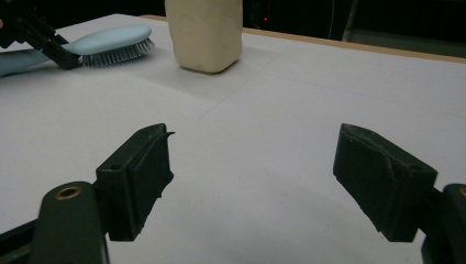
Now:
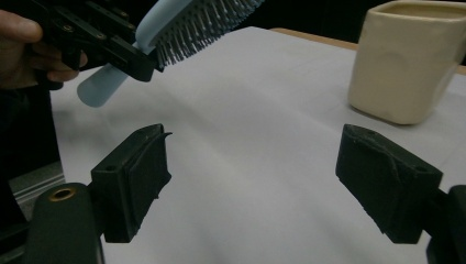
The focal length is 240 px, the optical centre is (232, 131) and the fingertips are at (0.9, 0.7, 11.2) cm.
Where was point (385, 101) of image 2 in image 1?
[196, 56]
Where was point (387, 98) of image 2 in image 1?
[196, 52]
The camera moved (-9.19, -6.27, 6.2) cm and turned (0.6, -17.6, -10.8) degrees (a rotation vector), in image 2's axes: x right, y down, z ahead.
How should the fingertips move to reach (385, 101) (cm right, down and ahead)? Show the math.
Same point in image 1: (196, 56)
Lens distortion: small
Corrected for the turn = (196, 56) rotated by (-0.6, 17.6, 10.8) degrees = (285, 60)
Disparity in x = 285 − 385 = -100 px
Pixels from centre = 285 − 232 = 53 px
Depth = (focal length × move right − pixels from centre × move ahead) / disparity = (240 × (-9.19) − 53 × 6.2) / (-100) = (-2205.6 − 328.6) / (-100) = -2534.2 / (-100) = 25.3 cm
Right of the camera = (x − centre x) × depth / focal length = (385 − 232) × 25.3 / 240 = 16.1 cm
Down from the camera = (y − centre y) × depth / focal length = (101 − 131) × 25.3 / 240 = -3.2 cm
From the fingertips = (right, down, depth) − fingertips = (16.1, -3.2, 25.3) − (0.9, 0.7, 11.2) = (15.2, -3.9, 14.1) cm
Between the fingers? no
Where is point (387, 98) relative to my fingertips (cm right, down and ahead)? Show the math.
Same point in image 1: (196, 52)
Lens distortion: small
Corrected for the turn = (196, 52) rotated by (-0.6, 17.6, 10.8) degrees = (285, 56)
Disparity in x = 285 − 387 = -102 px
Pixels from centre = 285 − 232 = 53 px
Depth = (focal length × move right − pixels from centre × move ahead) / disparity = (240 × (-9.19) − 53 × 6.2) / (-102) = (-2205.6 − 328.6) / (-102) = -2534.2 / (-102) = 24.8 cm
Right of the camera = (x − centre x) × depth / focal length = (387 − 232) × 24.8 / 240 = 16.0 cm
Down from the camera = (y − centre y) × depth / focal length = (98 − 131) × 24.8 / 240 = -3.4 cm
From the fingertips = (right, down, depth) − fingertips = (16.0, -3.4, 24.8) − (0.9, 0.7, 11.2) = (15.1, -4.1, 13.6) cm
Between the fingers? no
